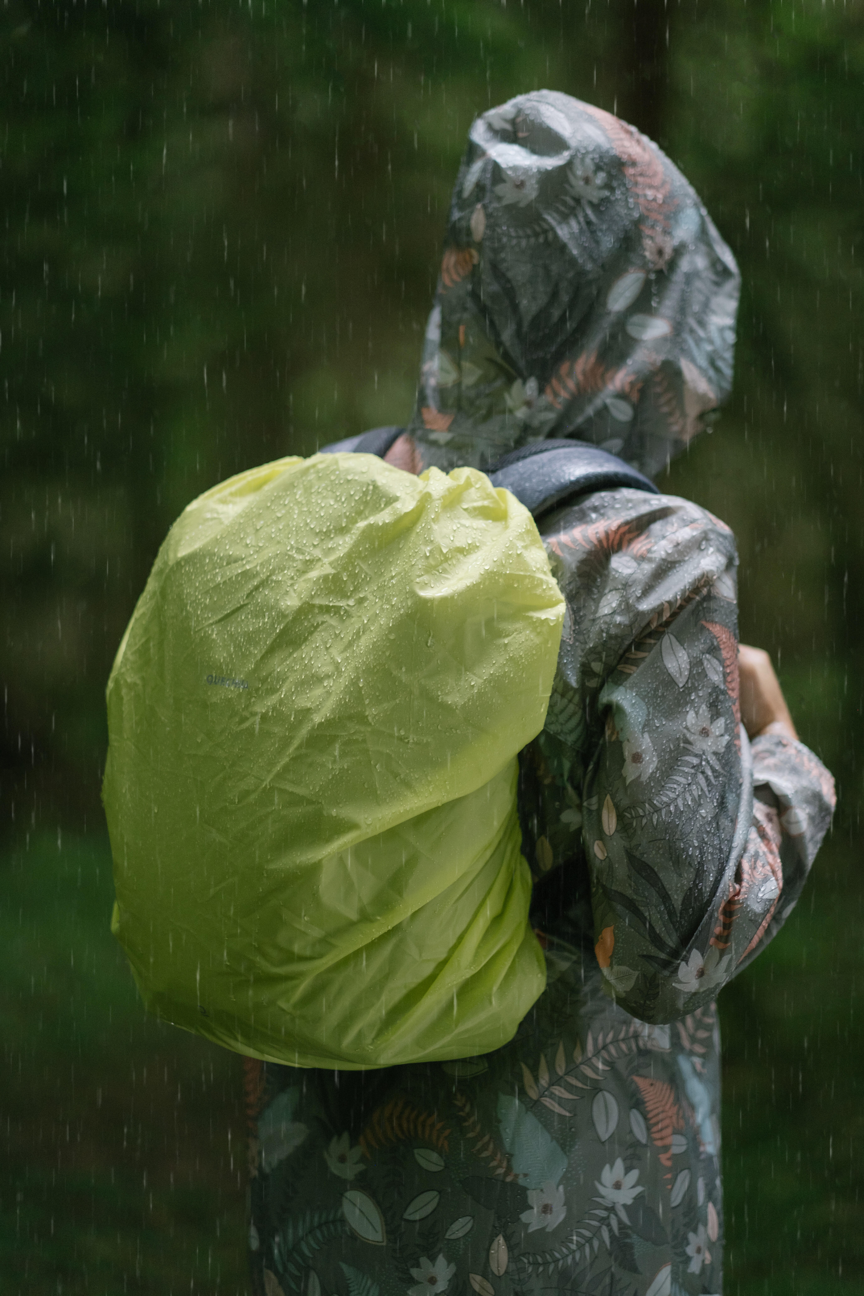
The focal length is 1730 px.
Query: The point at (279, 906) is how far from the camera?
Result: 1.25 metres
Query: Work out which of the backpack under rain cover seen at (332, 765) and the poncho hood seen at (574, 293) is closer to the camera.
Result: the backpack under rain cover
Query: How far back from the lens is the poncho sleeve seen at (673, 754)?
Result: 1.27 metres
Query: What is the distance between the camera and the point at (521, 718)?
Result: 1.23 metres
Query: If I'm looking through this camera, how far away is the point at (338, 947)?
Result: 1.25 metres
Query: Let me know the depth of the point at (275, 989).
Result: 1.27 metres
